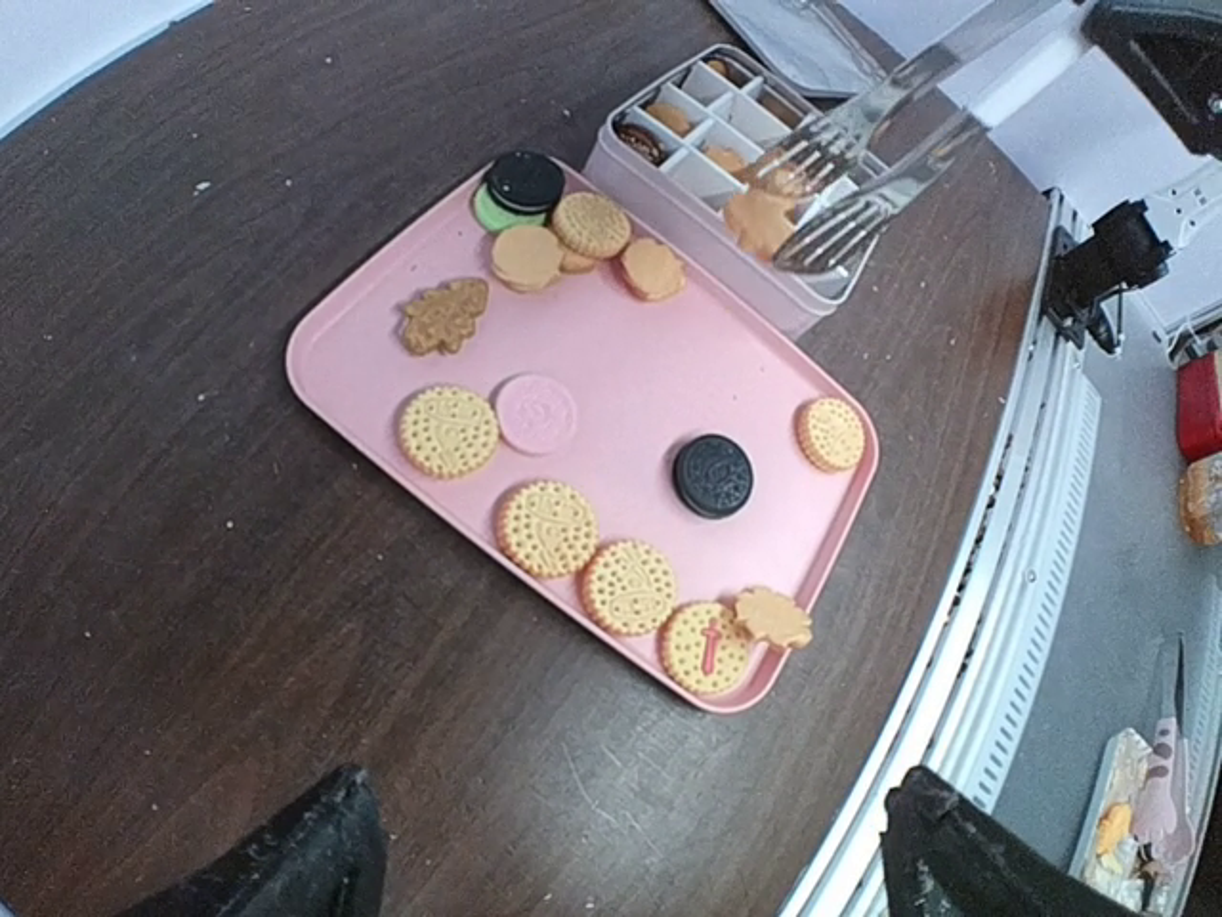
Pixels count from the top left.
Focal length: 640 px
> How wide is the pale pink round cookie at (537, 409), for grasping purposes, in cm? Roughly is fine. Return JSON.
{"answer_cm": 4}
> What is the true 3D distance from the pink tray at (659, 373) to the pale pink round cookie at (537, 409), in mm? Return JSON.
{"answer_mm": 78}
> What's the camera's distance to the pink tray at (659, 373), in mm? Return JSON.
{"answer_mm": 363}
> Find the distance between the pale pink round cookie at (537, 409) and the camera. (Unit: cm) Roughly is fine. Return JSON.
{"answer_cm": 33}
